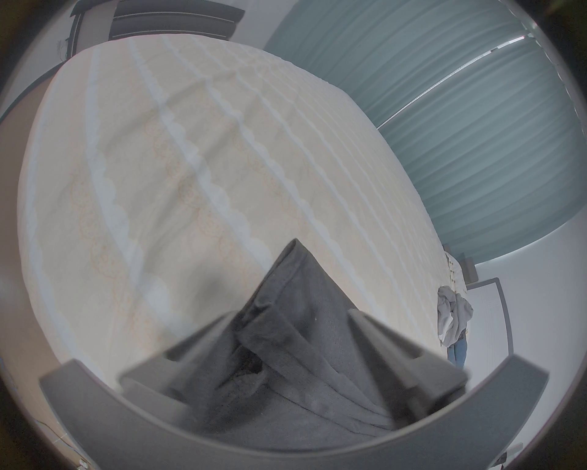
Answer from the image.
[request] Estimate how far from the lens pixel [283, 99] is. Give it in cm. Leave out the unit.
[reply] 24.0
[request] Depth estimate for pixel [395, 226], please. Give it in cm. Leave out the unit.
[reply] 33.0
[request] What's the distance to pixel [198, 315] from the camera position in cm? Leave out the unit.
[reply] 8.6
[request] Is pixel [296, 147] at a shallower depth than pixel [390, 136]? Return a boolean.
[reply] true
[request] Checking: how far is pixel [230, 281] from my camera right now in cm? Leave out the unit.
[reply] 10.6
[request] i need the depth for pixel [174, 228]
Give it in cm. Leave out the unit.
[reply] 9.4
